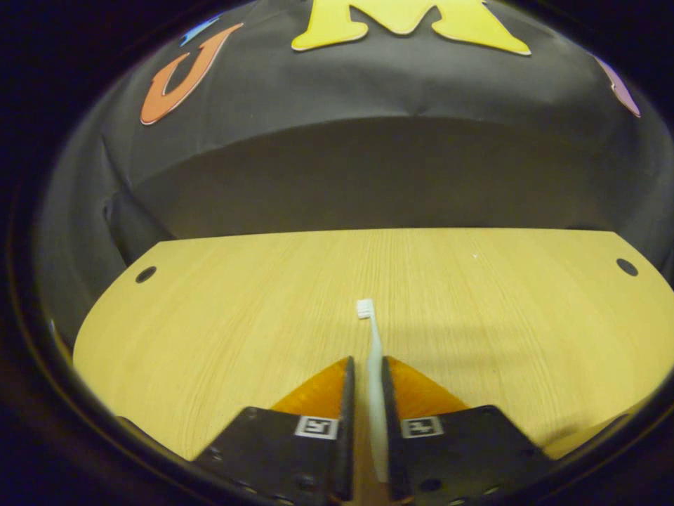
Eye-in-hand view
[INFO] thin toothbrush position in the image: column 375, row 365
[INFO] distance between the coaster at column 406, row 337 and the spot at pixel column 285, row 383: Not in frame
